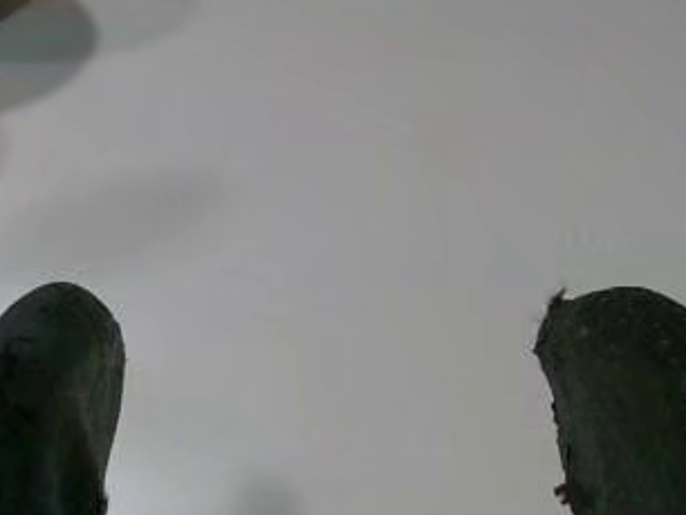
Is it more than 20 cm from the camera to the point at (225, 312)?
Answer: Yes.
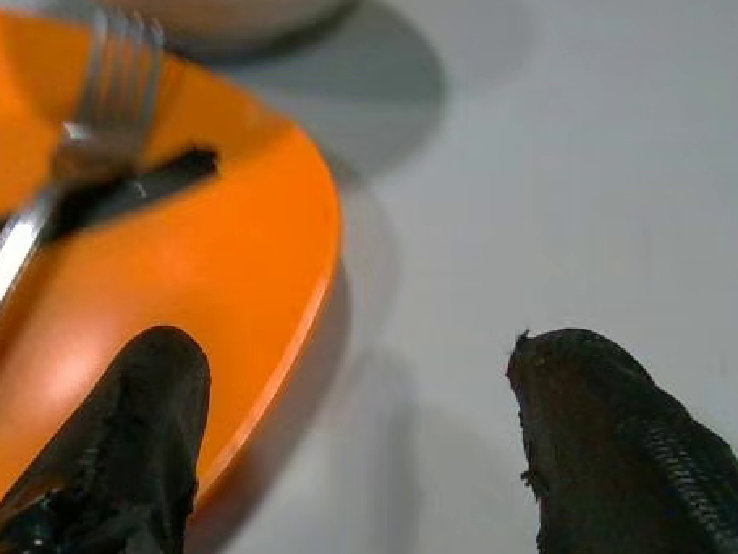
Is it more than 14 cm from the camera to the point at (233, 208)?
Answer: Yes.
